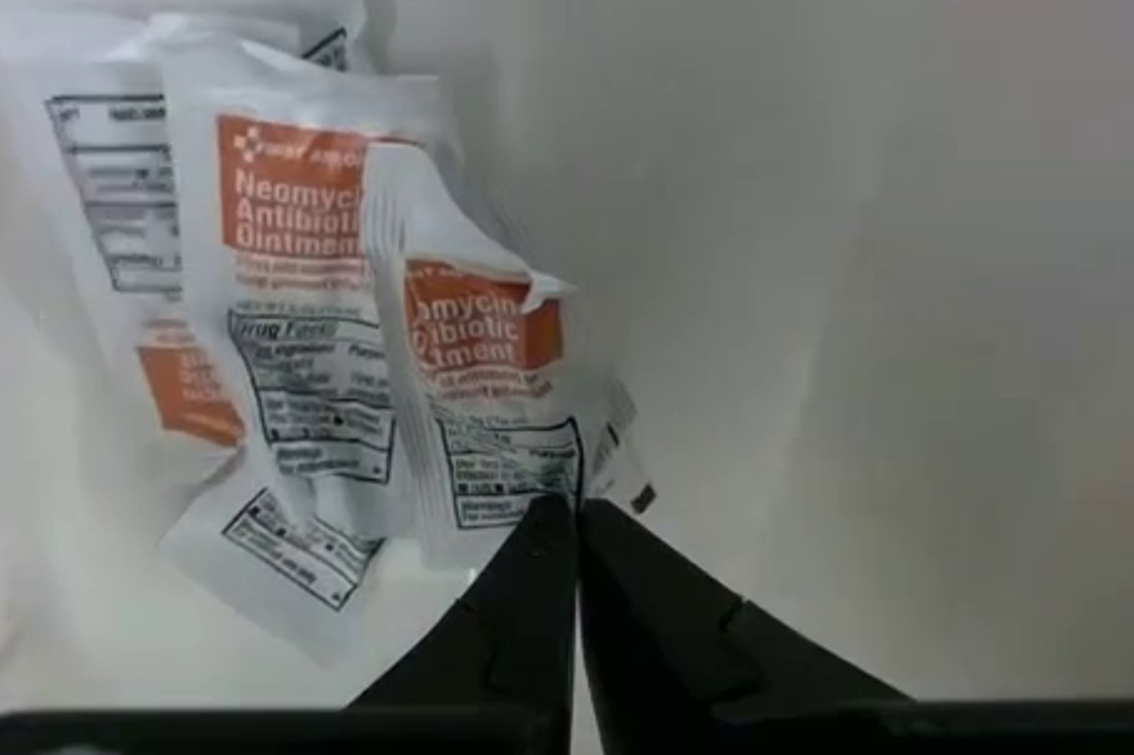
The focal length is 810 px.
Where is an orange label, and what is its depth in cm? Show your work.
Position in the image: (472, 332)
Opposite edges: (407, 316), (559, 316)
Span in pixels = 559 − 407 = 152 px
Real span ≈ 1.9 cm
Depth = focal length × real span / span in pixels = 810 × 1.9 / 152 = 10.1 cm
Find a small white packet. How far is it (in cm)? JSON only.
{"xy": [277, 120], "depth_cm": 8.8}
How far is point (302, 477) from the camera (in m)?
0.12
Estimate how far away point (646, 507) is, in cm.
13.1
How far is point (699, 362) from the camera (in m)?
0.12
